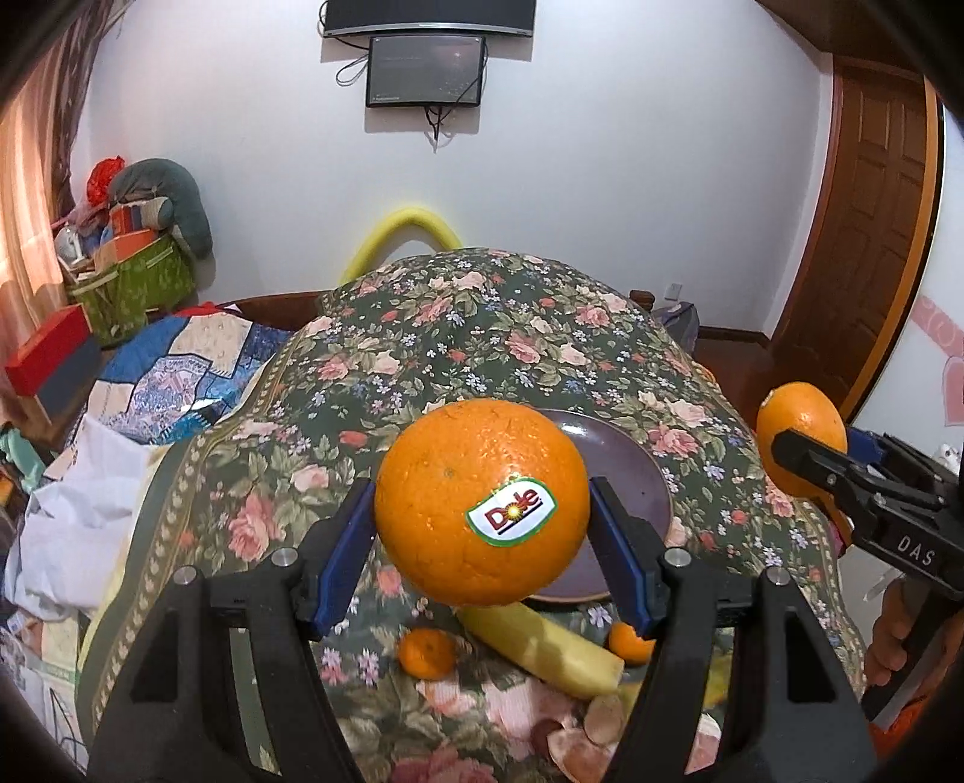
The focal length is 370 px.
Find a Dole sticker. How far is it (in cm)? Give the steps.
Position in the image: (512, 512)
Edge pixels: (480, 536), (548, 488)
Size in the image = √((548 - 480)² + (536 - 488)²) = 83 px
True size ≈ 2.1 cm
Depth = focal length × true size / size in the image = 370 × 2.1 / 83 = 9.4 cm
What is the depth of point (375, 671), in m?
0.170
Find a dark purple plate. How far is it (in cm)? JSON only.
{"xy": [627, 476], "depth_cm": 31.0}
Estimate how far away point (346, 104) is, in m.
0.983
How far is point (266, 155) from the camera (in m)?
1.031
